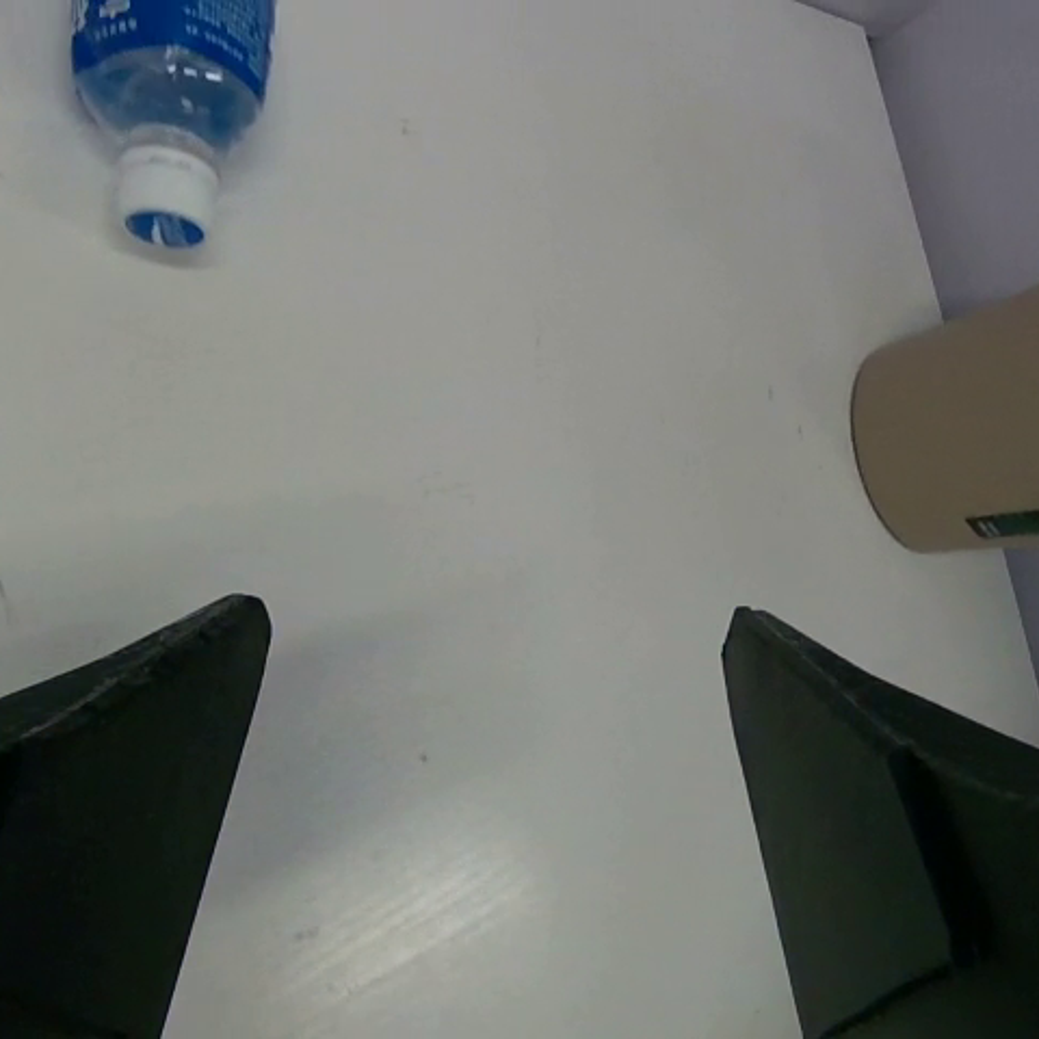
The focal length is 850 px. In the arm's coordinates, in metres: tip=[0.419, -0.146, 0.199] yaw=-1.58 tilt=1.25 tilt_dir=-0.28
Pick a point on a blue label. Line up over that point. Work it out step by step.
Blue label: at (226, 31)
Where the gripper would land: (172, 689)
Gap right in the image ≈ -0.029 m (as if seen from straight overhead; perspective puts the point's pixel right of the landing spot)
Gap up in the image ≈ 0.204 m
Image right, in the arm's axes = (cos(yaw), sin(yaw)) = (cos(-1.58), sin(-1.58)) = (-0.009, -1.000)
Image up, in the arm's axes = (-sin(yaw), cos(yaw)) = (1.000, -0.009)
Move = gap right · image right + gap up · image up = -0.029 · (-0.009, -1.000) + 0.204 · (1.000, -0.009) = (0.204, 0.027) m
New position = tip + move = (0.419, -0.146) + (0.204, 0.027) = (0.623, -0.119) m
Length of the move = √(0.204² + 0.027²) = 0.206 m
Lined up before moving (within 0.02 m)? 0.206 ≥ 0.02, so no
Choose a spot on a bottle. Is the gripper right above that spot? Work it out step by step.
Bottle: at (167, 70)
Where the gripper would land: (172, 689)
Gap right in the image ≈ -0.043 m
Gap up in the image ≈ 0.189 m
Image right, in the arm's axes = (cos(yaw), sin(yaw)) = (cos(-1.58), sin(-1.58)) = (-0.009, -1.000)
Image up, in the arm's axes = (-sin(yaw), cos(yaw)) = (1.000, -0.009)
Move = gap right · image right + gap up · image up = -0.043 · (-0.009, -1.000) + 0.189 · (1.000, -0.009) = (0.189, 0.041) m
New position = tip + move = (0.419, -0.146) + (0.189, 0.041) = (0.608, -0.105) m
Length of the move = √(0.189² + 0.041²) = 0.193 m
Lined up (within 0.02 m)? 0.193 ≥ 0.02, so no
